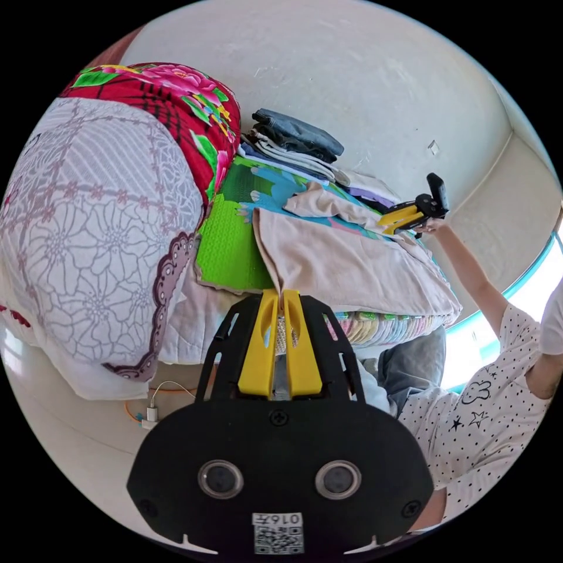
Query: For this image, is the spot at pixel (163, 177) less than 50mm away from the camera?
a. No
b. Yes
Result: a
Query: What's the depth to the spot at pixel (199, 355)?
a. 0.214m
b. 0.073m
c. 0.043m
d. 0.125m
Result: a
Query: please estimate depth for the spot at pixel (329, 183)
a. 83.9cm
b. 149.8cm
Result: a
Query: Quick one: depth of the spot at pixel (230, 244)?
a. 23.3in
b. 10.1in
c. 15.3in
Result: b
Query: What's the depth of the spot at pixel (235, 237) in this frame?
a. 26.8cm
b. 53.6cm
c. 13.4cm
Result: a
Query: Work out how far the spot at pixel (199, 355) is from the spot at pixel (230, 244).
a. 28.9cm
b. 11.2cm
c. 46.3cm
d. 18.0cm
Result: d
